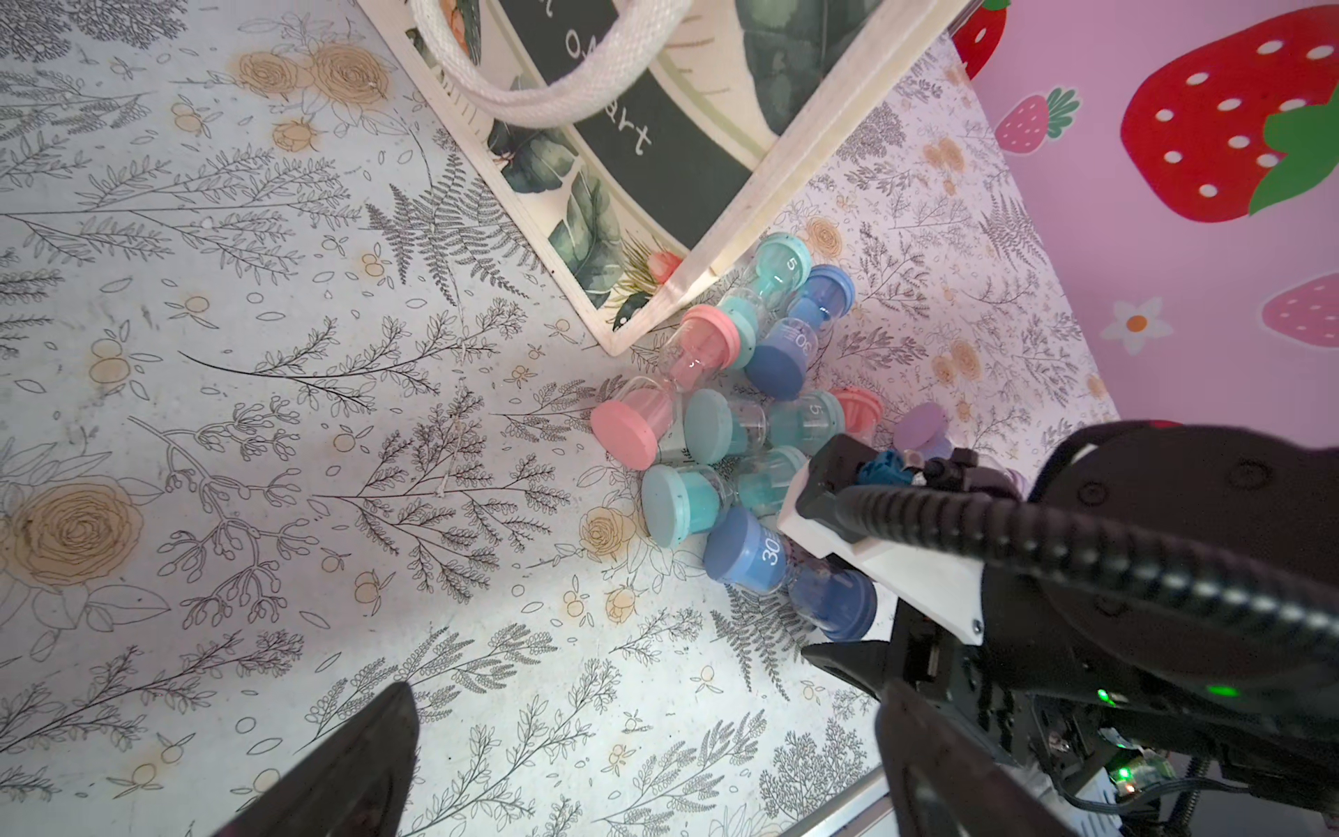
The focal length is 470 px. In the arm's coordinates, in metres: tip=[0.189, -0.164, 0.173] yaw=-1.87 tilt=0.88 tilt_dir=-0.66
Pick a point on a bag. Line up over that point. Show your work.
Bag: pixel (644, 193)
Where the gripper would land: (526, 645)
Error right in the image ~ 0.028 m
Error up in the image ~ 0.201 m
Image right, in the arm's axes = (cos(yaw), sin(yaw)) = (cos(-1.87), sin(-1.87)) = (-0.295, -0.956)
Image up, in the arm's axes = (-sin(yaw), cos(yaw)) = (0.956, -0.295)
Move = error right * image right + error up * image up = 0.028 * (-0.295, -0.956) + 0.201 * (0.956, -0.295) = (0.184, -0.086) m
New position = tip + move = (0.189, -0.164) + (0.184, -0.086) = (0.373, -0.250) m
Length of the move = sqrt(0.184**2 + (-0.086)**2) = 0.203 m
Already lined up (within 0.02 m)? 0.203 >= 0.02, so no
